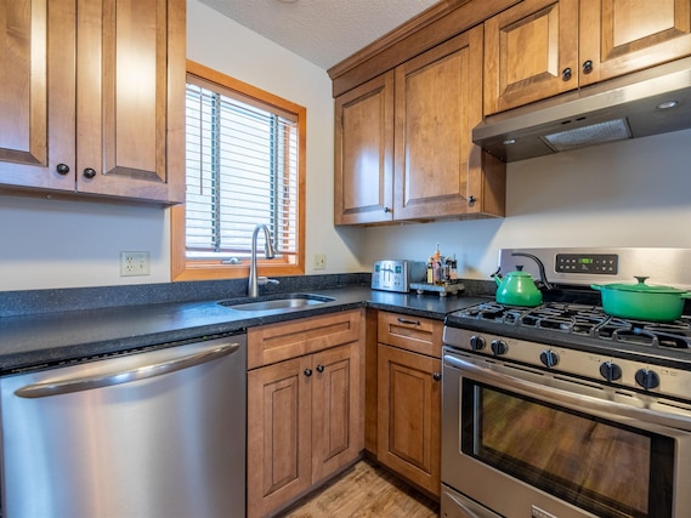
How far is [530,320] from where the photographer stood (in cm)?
122

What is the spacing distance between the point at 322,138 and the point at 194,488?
2014 millimetres

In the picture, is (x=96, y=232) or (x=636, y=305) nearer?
(x=636, y=305)

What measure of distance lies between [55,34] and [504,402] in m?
1.97

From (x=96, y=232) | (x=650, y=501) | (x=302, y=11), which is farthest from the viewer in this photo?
(x=302, y=11)

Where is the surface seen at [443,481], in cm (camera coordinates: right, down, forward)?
(42, 93, 139)

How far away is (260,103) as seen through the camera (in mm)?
2013

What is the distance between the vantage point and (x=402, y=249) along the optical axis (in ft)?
7.71

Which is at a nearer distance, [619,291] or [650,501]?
[650,501]

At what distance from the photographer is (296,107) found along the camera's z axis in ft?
7.09

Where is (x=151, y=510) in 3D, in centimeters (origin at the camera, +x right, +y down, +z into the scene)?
(-61, 79, 108)

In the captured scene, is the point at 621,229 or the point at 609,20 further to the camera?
the point at 621,229

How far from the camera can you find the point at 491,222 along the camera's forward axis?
191 centimetres

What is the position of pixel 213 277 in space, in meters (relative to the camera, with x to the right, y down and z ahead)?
(-0.69, 0.10, 1.80)

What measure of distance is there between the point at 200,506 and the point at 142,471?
0.91 feet

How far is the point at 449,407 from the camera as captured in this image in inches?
53.3

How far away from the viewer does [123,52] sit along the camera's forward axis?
1.24m

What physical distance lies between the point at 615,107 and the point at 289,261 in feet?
5.81

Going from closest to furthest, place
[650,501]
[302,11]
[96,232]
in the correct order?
1. [650,501]
2. [96,232]
3. [302,11]

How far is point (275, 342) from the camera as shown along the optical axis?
4.56ft

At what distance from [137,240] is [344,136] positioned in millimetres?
1418

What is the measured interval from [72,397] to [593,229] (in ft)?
6.84

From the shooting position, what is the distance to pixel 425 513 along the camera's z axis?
4.86 ft
